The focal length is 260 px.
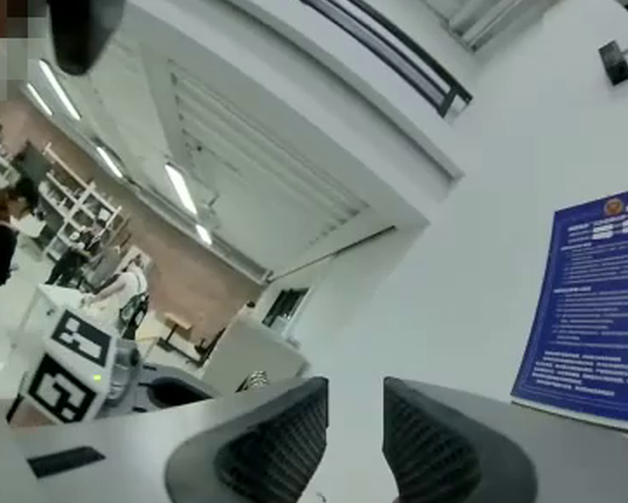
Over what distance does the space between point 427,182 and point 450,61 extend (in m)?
1.724

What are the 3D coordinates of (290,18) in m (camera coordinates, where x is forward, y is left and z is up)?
(0.964, 0.137, 1.052)

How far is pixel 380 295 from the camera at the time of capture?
3.711 feet

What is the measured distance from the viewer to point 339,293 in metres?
1.660

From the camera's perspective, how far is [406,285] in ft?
3.228

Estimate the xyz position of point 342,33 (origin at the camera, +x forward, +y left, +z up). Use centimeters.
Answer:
(103.1, -10.7, 103.5)

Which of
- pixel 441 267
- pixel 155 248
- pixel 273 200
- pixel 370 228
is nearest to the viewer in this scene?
pixel 441 267

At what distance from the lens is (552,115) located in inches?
26.32

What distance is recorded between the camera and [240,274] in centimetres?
662.4

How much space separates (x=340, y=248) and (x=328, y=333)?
3.045 ft

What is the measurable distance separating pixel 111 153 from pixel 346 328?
6.636 m

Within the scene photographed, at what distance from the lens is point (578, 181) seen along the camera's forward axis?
453mm

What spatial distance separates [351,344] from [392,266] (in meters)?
0.414

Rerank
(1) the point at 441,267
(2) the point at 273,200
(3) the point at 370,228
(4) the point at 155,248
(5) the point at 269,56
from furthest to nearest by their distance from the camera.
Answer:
(4) the point at 155,248
(2) the point at 273,200
(3) the point at 370,228
(5) the point at 269,56
(1) the point at 441,267

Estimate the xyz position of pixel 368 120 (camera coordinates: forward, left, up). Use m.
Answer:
(1.110, -0.240, 0.604)

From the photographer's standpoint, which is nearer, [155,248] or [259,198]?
[259,198]

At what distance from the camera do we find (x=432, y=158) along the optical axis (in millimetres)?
1171

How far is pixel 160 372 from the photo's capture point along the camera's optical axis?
260 mm

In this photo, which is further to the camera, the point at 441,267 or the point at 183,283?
the point at 183,283

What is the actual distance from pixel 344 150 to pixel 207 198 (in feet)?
6.947

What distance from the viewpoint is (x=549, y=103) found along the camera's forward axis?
0.723 m

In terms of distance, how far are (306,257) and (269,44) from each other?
249.8 centimetres

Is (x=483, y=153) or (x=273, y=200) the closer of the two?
(x=483, y=153)
